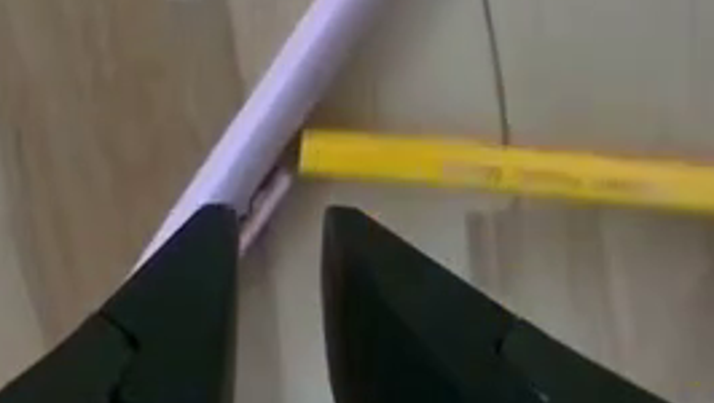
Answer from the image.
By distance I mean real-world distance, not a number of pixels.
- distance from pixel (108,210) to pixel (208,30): 3.4 cm
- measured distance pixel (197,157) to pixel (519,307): 5.9 cm
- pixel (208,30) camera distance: 13.6 cm
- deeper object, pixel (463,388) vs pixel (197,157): Pixel (197,157)
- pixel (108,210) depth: 14.1 cm
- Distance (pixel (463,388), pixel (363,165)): 7.5 cm
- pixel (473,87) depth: 14.3 cm
